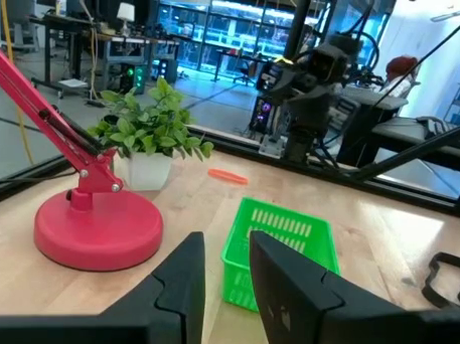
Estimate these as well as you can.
1. Which way should the camera turn, right or left, for the green plant seen at x=148, y=131 to leave the frame before whatever is at the centre of the current view does?
[A] left
[B] right
[B]
2. Suppose you stand behind the camera facing the same way. Which shoulder, left or right, is the green plant seen at x=148, y=131 closer to?
[A] left
[B] right
[A]
